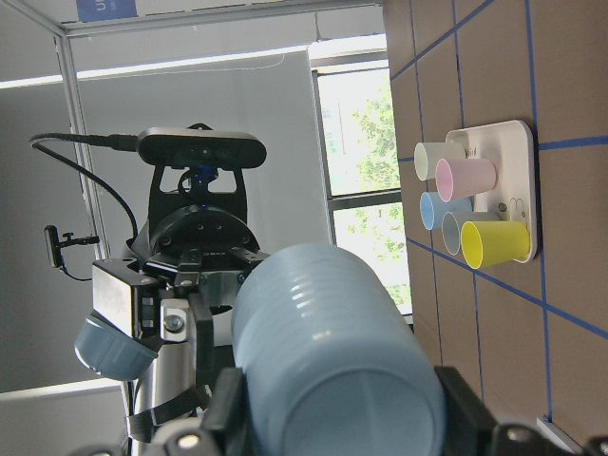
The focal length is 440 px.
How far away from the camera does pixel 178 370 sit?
0.33m

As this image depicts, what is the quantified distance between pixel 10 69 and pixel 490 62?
7.471 ft

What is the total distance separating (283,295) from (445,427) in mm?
63

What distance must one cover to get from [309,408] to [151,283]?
0.516 ft

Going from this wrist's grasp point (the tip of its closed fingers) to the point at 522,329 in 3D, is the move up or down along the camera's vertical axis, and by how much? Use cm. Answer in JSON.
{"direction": "down", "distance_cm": 11.6}

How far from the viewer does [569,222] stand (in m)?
0.58

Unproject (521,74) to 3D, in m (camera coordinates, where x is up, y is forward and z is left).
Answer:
(0.222, 0.646, -0.312)

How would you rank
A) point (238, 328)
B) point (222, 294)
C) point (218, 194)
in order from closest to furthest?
point (238, 328) → point (222, 294) → point (218, 194)

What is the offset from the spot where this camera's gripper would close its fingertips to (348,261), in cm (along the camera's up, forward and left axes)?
(4.6, 1.2, -0.4)

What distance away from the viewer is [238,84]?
2.13 meters

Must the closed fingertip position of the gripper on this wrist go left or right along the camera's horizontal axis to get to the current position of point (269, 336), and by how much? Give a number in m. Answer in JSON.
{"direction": "left", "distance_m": 0.023}

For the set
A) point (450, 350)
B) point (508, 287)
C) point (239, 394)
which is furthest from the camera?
point (450, 350)

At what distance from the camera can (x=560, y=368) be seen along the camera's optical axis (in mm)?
651

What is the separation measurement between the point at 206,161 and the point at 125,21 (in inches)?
45.77

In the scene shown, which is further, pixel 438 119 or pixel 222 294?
pixel 438 119

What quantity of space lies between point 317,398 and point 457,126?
34.17 inches

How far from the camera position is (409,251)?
4.468 feet

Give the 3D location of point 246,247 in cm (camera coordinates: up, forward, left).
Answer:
(-1.5, 30.0, 4.3)

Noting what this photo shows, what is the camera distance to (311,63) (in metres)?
2.29

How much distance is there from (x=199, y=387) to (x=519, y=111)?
606 mm

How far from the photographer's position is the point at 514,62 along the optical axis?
2.161 feet

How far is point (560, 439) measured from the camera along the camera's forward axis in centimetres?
66.8

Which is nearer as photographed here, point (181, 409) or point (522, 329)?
point (181, 409)

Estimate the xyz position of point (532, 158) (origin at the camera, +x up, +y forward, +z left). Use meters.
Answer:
(0.098, 0.642, -0.326)

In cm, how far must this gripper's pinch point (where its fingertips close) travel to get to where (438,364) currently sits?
117.5

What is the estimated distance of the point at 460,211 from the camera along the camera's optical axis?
0.89 meters
